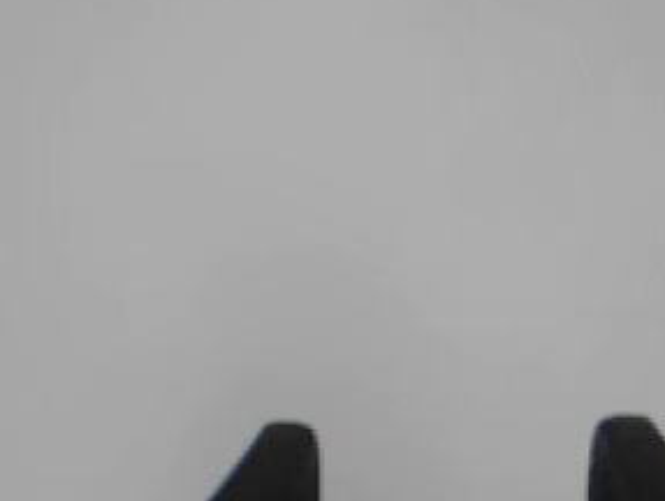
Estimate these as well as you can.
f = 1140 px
Along the camera's viewing axis, the surface at (300, 305) is 48.6 cm out.
The surface at (214, 158) appears at a camera distance of 55.7 cm.
Going straight from the surface at (269, 311) to the surface at (466, 221) covers 9.5 cm.
The range from the camera to the surface at (93, 407) is 47.1 cm.
The surface at (93, 179) is at a depth of 56.0 cm.
The surface at (93, 407) lies at a distance from the surface at (300, 305) of about 9.1 cm.
The depth at the surface at (269, 311) is 48.7 cm.
